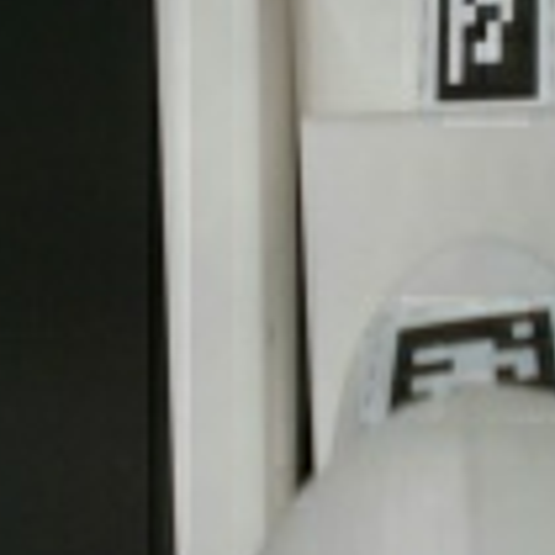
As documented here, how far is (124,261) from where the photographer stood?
0.696 feet

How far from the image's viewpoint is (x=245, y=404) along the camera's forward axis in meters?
0.178

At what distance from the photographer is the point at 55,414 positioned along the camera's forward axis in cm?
22.4

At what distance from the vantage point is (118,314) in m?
0.215

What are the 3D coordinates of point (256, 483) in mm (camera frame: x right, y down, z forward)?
(-5, 25, 180)

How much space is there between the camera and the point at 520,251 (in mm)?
119

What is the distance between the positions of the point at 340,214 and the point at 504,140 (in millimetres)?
26

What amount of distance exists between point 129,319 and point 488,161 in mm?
114

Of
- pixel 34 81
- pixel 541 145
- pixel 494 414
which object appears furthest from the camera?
pixel 34 81

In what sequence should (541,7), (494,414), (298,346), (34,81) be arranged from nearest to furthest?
(494,414)
(541,7)
(298,346)
(34,81)

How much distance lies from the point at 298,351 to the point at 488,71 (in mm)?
56

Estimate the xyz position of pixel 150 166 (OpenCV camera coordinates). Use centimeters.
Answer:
(-2.9, -1.5, 20.7)

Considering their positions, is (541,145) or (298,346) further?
(298,346)

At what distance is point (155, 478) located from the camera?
22.0cm

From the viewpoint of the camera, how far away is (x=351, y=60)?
178 mm

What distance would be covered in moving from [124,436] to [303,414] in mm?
51

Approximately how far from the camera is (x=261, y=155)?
6.73 inches

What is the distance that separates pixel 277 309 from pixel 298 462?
0.024 metres

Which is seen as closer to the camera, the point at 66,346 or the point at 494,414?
the point at 494,414

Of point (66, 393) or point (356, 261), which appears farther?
point (66, 393)

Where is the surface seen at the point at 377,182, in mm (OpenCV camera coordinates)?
(15, -8, 129)

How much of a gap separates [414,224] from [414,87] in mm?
45

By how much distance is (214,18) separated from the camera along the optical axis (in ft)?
0.547
